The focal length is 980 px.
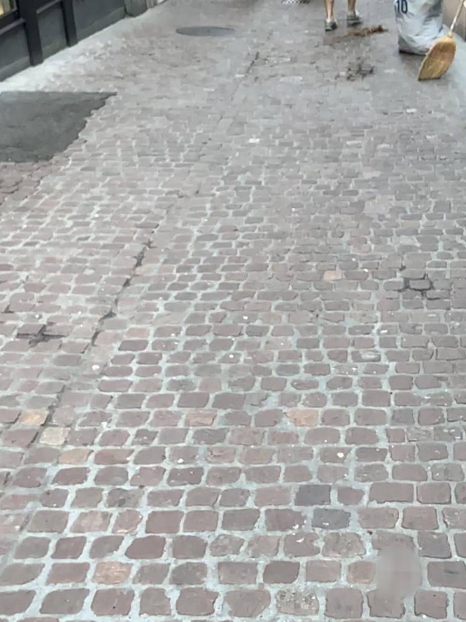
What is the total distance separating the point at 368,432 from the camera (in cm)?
299

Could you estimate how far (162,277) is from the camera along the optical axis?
4.26 meters

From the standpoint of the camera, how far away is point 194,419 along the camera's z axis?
3145 millimetres

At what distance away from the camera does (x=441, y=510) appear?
259cm

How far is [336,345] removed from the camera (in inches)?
140

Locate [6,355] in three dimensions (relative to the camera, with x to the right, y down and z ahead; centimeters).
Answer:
(-82, 16, 363)

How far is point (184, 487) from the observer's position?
280 cm

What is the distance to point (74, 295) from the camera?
4.11m

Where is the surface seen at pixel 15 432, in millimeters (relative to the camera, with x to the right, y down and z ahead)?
(-675, 377, 3125)

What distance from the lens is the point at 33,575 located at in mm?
2494

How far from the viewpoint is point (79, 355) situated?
11.8 feet
